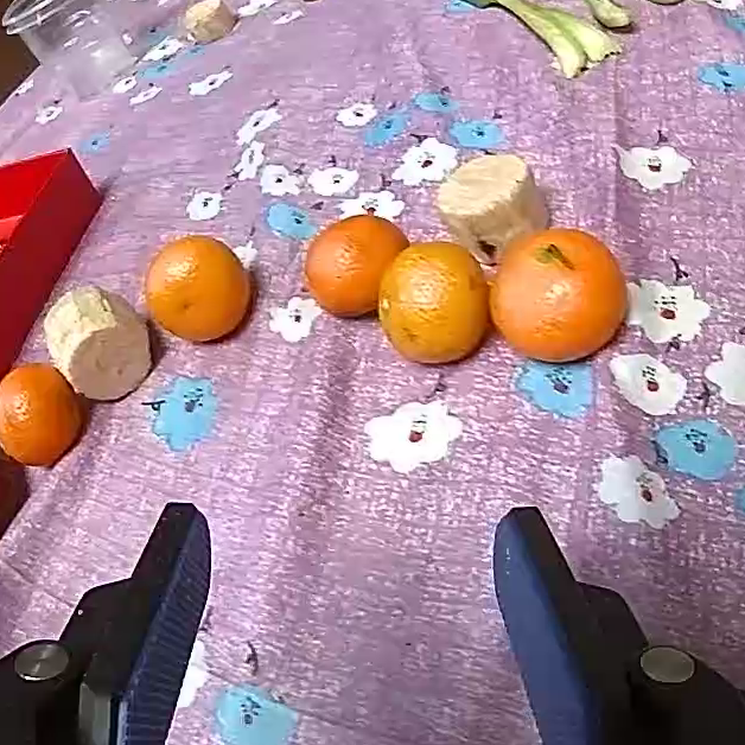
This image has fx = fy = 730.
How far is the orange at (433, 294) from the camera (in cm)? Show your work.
Real size ~ 3.3 cm
Opposite edges: (433, 242), (433, 363)
Size in pixels = 363 - 242 = 121 px
Distance = focal length * real size / size in pixels = 730 * 3.3 / 121 = 19.9 cm
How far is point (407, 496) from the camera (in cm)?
18.3
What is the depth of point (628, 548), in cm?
15.2
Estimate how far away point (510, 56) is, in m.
0.297
